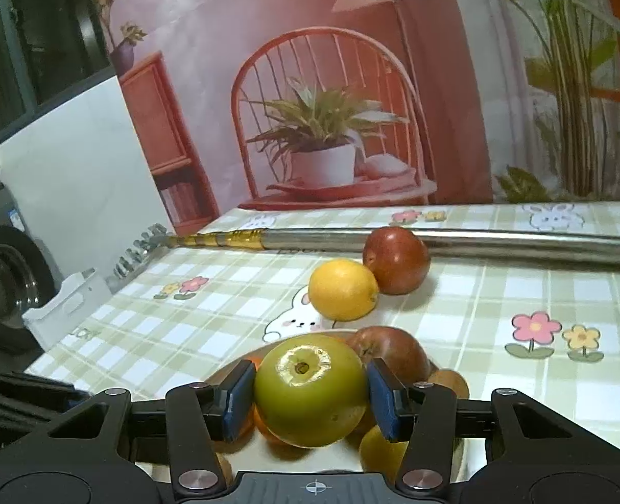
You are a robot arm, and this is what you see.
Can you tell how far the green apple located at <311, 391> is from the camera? 12.1 centimetres.
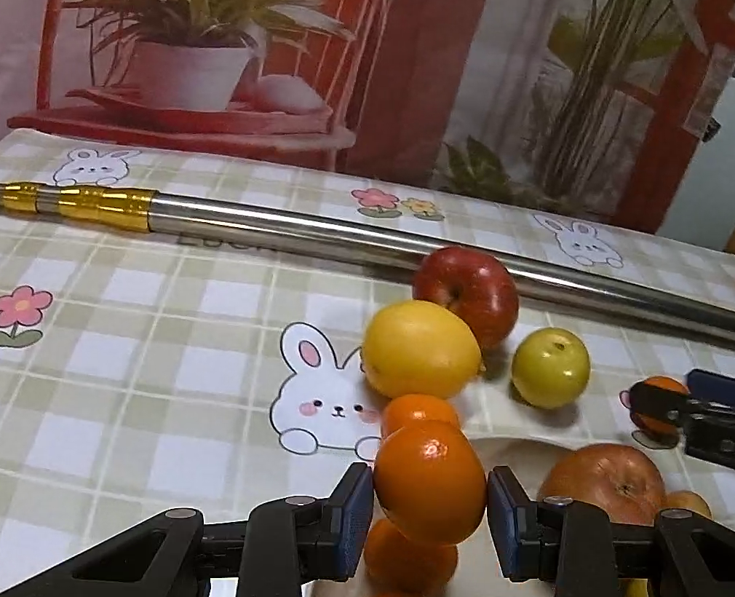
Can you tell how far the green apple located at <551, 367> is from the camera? 28.8 centimetres.
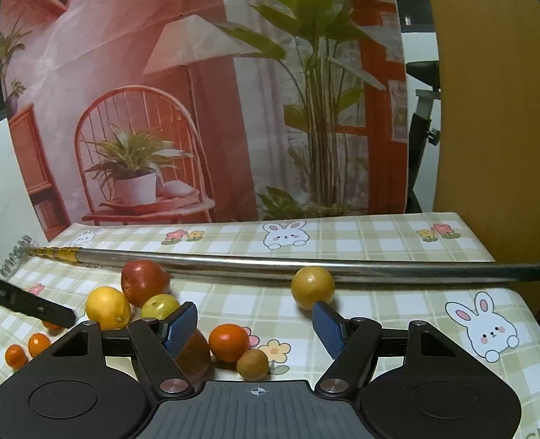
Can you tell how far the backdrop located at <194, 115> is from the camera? 59.6 centimetres.
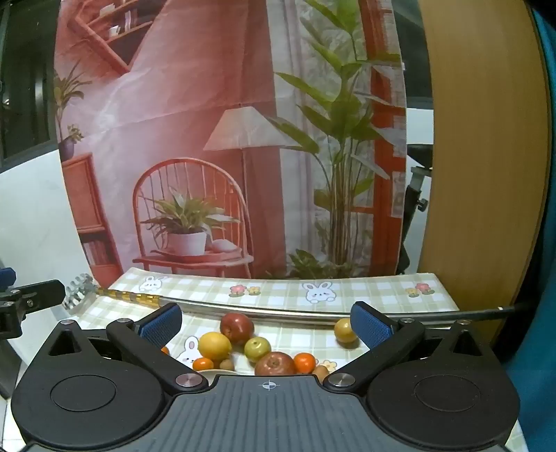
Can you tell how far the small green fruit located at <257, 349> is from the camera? 41.5 centimetres.
